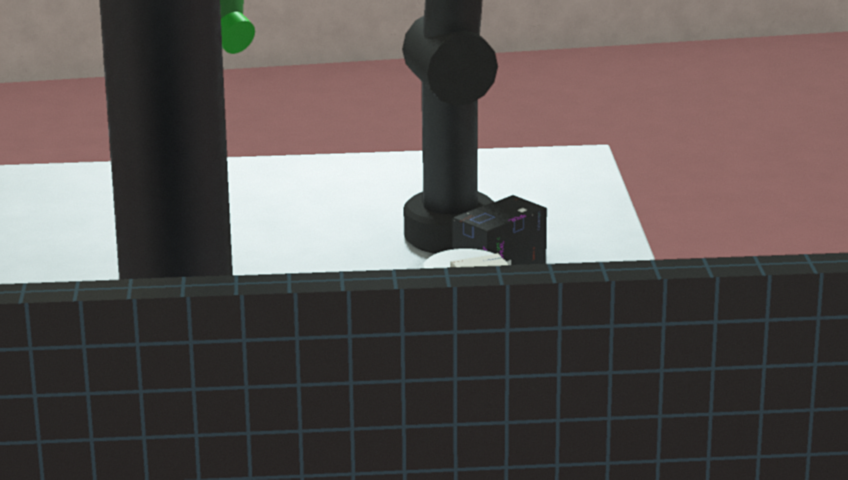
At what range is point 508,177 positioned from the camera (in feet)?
7.20

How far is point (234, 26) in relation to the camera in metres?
1.67

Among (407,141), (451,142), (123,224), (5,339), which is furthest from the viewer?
(407,141)

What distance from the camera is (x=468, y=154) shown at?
200.3 centimetres

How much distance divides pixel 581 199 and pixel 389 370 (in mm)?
1236

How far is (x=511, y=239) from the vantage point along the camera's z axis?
1873 mm

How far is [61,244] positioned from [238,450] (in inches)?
45.47

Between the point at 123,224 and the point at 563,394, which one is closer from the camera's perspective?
the point at 563,394

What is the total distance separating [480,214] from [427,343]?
968 mm

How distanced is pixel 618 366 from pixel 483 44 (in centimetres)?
105.0

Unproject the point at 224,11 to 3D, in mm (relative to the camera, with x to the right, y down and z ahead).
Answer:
(-154, -177, 1675)

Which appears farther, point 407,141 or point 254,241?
point 407,141

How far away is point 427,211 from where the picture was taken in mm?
2027

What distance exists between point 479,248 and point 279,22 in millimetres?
3249

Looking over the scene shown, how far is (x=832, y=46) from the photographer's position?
17.001 feet

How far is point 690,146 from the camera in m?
4.59

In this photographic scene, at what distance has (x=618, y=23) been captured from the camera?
5181mm

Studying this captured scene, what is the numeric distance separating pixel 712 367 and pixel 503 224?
935mm

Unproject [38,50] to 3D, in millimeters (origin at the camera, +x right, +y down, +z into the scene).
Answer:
(-887, -436, 4980)

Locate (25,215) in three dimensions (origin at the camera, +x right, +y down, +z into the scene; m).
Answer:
(-0.390, -0.024, 2.116)

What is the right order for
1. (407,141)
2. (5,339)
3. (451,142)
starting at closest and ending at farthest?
(5,339)
(451,142)
(407,141)

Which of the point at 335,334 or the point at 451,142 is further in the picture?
the point at 451,142

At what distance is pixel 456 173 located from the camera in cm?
200.5
